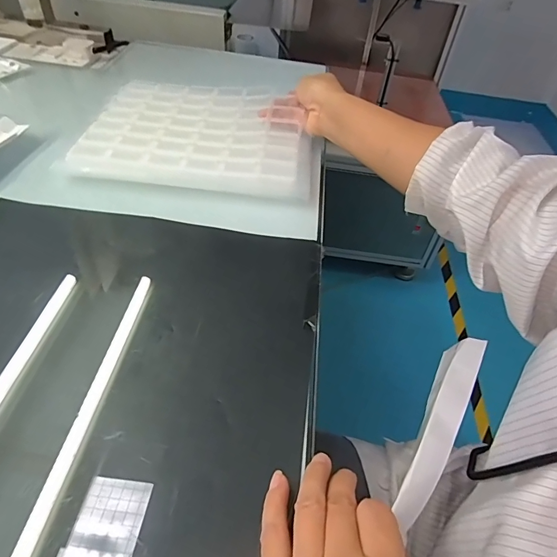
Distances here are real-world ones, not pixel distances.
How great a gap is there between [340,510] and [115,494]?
95.69 inches

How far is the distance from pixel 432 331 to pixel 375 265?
0.38m

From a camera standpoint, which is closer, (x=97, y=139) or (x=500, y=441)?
(x=500, y=441)

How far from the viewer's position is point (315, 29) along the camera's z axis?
5.231 feet

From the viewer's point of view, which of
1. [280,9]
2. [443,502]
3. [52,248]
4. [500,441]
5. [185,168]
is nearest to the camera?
[500,441]

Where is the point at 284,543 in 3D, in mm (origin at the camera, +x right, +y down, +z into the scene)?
(4, 137, 209)

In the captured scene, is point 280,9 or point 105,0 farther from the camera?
point 280,9

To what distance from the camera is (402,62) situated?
1.66 metres

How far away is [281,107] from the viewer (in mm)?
547

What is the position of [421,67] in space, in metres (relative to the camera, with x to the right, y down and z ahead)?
(0.605, -0.888, 1.672)

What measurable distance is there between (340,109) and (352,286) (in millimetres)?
1141

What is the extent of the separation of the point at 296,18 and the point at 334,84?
1355 millimetres

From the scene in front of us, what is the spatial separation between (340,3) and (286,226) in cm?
142.1

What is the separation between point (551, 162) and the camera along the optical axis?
1.133 ft

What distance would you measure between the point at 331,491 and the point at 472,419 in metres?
1.17

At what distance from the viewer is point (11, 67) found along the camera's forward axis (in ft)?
2.14

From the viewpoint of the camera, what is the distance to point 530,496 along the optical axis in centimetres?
22.3

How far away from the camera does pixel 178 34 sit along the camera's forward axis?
93.0 cm

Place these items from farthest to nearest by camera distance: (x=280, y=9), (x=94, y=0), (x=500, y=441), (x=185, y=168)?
(x=280, y=9) > (x=94, y=0) > (x=185, y=168) > (x=500, y=441)

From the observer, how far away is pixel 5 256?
0.40 metres

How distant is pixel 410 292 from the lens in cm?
155.5

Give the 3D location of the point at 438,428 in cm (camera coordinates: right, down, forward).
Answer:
(12.5, 11.7, 30.9)
